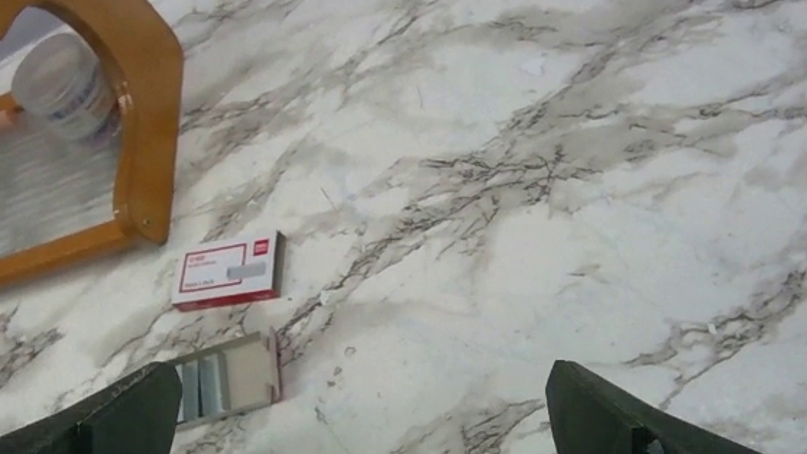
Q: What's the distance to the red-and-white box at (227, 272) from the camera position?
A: 14.4 in
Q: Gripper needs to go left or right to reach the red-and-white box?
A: left
